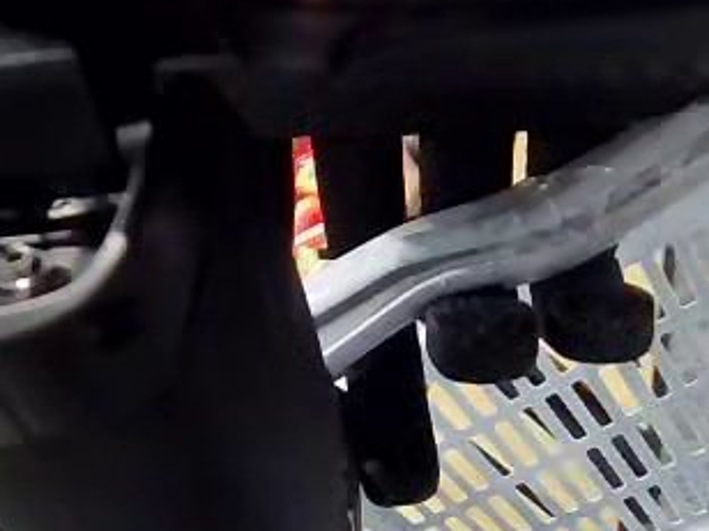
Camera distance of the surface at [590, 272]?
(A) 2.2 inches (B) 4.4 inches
(B) 4.4 inches
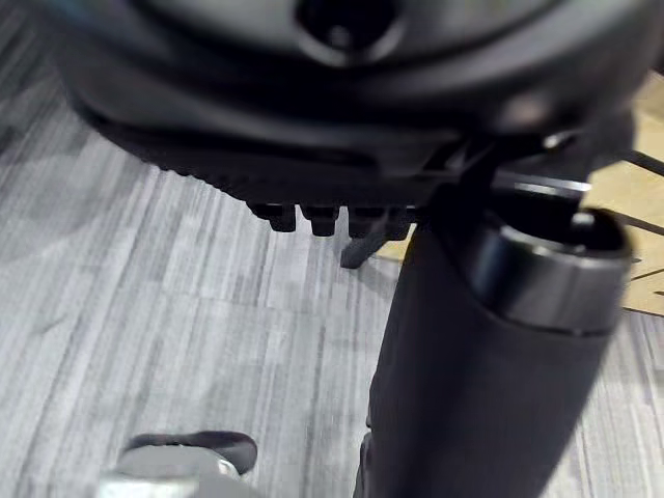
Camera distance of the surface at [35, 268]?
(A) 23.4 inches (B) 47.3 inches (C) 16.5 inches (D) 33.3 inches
(A) 23.4 inches
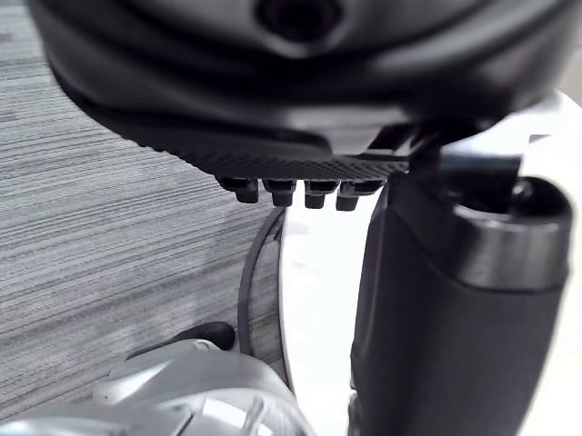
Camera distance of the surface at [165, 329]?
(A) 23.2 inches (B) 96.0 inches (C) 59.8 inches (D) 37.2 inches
(A) 23.2 inches
